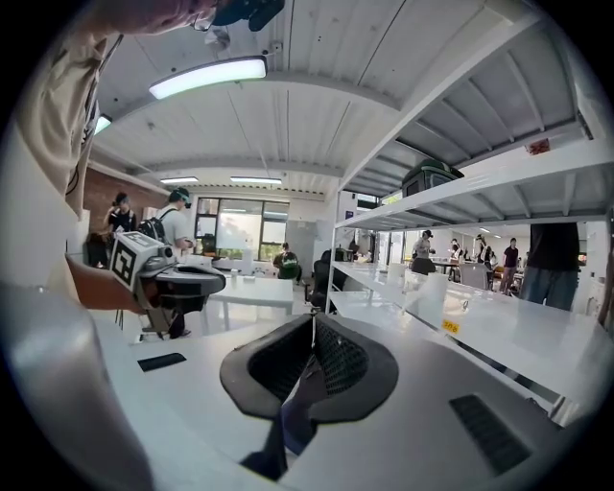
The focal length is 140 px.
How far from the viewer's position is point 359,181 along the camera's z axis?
1.34 meters

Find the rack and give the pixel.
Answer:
(498, 173)

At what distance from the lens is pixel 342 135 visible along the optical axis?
193.6 cm

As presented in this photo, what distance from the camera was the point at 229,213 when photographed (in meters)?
4.69

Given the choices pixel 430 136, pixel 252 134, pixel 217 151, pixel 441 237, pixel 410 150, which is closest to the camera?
pixel 430 136

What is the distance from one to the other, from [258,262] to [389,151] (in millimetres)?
4727

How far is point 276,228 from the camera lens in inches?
194.68

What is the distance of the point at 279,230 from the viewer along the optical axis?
496.1 centimetres

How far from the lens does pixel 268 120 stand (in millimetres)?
1671

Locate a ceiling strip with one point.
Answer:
(207, 77)

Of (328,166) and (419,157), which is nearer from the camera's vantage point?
(419,157)

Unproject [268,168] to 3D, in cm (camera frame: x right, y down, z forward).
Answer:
(-95.4, -165.0, 278.6)

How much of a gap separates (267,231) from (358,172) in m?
4.29

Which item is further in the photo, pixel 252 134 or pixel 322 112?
pixel 252 134

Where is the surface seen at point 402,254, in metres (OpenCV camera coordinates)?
(3.840, 0.367, 5.674)

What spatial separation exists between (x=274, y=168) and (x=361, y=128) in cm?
186.4

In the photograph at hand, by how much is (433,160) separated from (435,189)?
0.28 meters

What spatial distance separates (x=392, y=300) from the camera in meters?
0.59

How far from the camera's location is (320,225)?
4.64m
